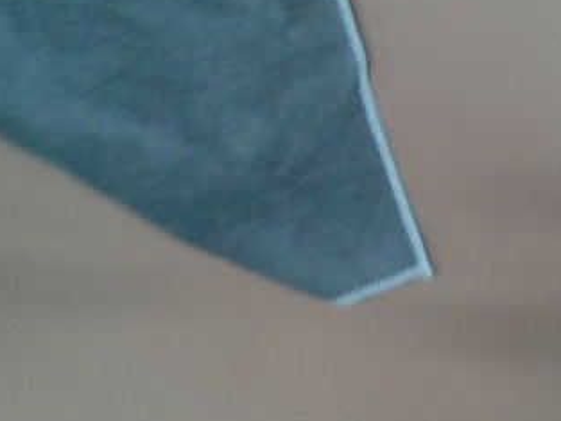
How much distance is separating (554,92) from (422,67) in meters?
0.078

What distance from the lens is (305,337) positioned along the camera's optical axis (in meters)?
0.442

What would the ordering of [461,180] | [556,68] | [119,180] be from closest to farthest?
[556,68]
[461,180]
[119,180]

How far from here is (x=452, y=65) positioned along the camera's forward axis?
15.15 inches

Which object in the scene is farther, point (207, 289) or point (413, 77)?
point (207, 289)

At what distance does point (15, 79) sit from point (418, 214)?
0.796 feet

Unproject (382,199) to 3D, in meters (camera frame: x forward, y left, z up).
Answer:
(0.411, -0.062, 0.006)

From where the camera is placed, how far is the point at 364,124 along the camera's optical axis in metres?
0.401

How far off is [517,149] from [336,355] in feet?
0.565

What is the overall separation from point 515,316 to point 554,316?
0.082 ft

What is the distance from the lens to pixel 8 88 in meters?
0.426

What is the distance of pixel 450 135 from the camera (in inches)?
15.55

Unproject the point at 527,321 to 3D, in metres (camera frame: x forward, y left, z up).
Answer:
(0.418, -0.156, -0.070)

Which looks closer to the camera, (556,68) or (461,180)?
(556,68)

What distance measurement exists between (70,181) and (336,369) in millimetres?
198

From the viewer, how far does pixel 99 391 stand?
1.551 feet

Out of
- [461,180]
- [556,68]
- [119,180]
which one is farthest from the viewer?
[119,180]

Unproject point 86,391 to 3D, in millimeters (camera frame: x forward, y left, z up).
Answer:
(474, 124, -118)

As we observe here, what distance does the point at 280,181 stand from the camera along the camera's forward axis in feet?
1.369

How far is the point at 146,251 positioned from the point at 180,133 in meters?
0.077

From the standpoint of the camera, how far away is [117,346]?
462 millimetres

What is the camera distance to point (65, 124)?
42.7 centimetres

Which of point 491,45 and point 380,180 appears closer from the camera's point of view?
point 491,45
